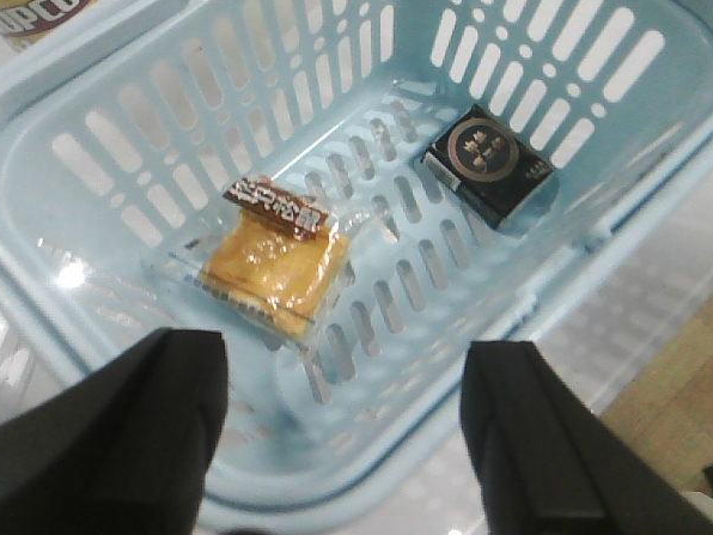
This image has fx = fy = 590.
Looking at this photo, what's the depth of the spot at x=585, y=512?
Approx. 7.2 cm.
I'd like the distance from the camera to the spot at x=97, y=526.
Approx. 7.5 cm.
Find the depth of the spot at x=16, y=480.
Approx. 6.8 cm.
Given 30 cm, is the spot at x=474, y=110 nearer the camera than that?
No.
